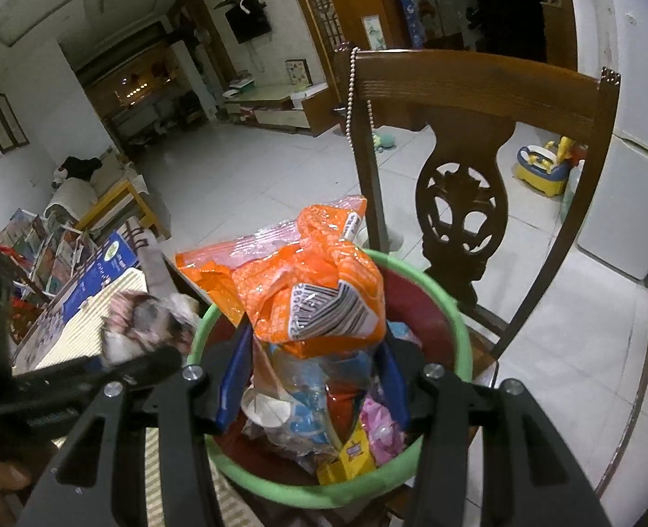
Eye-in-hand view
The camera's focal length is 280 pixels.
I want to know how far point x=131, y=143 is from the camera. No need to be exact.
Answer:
402 cm
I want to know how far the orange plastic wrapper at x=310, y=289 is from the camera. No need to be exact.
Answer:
9 cm
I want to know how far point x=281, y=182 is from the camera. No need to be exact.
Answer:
199 cm
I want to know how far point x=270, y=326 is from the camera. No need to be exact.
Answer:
9 cm
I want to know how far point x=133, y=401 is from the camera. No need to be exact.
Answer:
6 cm
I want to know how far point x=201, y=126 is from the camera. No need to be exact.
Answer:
401 cm
